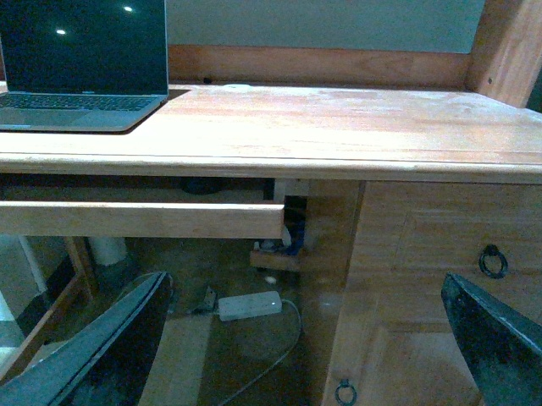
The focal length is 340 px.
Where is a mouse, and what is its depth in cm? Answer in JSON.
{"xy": [204, 185], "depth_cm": 39.4}
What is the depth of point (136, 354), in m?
0.081
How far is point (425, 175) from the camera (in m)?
0.391
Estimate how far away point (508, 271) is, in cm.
48.1
